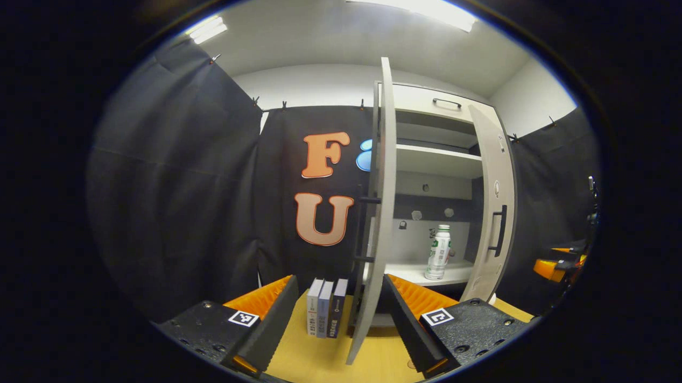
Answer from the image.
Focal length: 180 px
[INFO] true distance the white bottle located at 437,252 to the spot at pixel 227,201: 92.4 cm
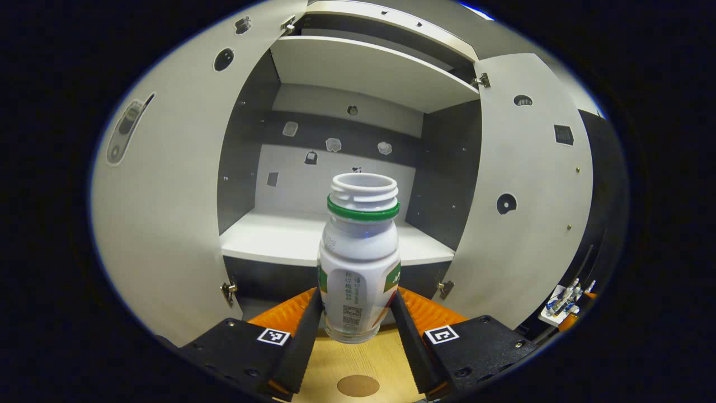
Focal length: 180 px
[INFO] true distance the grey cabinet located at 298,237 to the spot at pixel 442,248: 33.1 cm
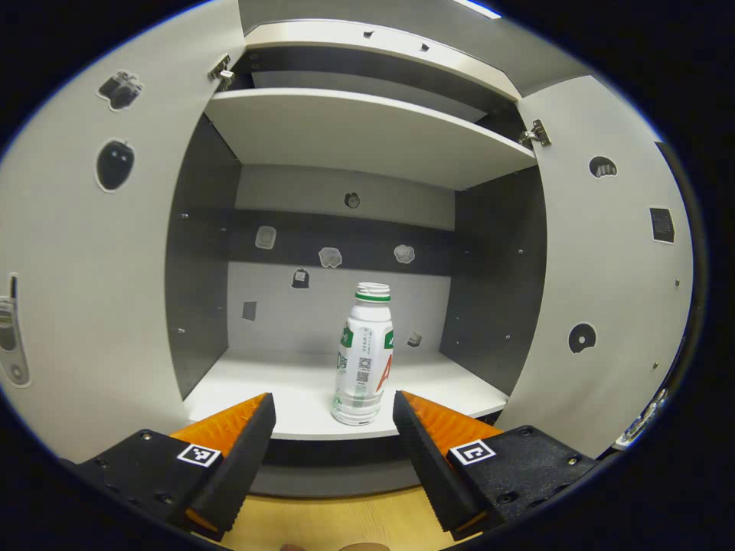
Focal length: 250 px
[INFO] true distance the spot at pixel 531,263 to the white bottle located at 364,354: 30.4 cm
